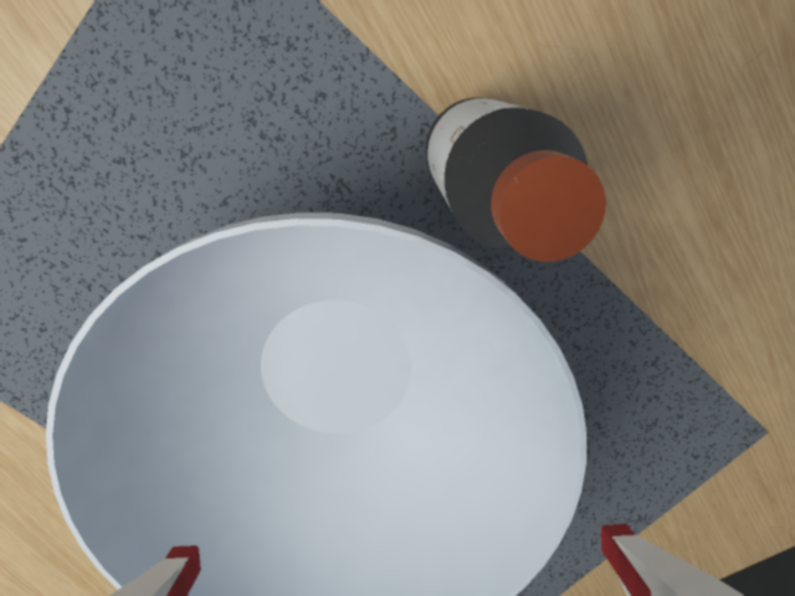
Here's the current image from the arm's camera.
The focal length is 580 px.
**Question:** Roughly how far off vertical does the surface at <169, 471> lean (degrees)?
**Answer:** 34

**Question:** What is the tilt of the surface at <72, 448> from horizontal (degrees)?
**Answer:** 82

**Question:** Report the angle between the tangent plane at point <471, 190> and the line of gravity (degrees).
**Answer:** 23

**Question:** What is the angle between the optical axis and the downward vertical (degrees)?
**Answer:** 22

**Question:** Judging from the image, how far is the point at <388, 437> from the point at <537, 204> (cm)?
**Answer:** 21

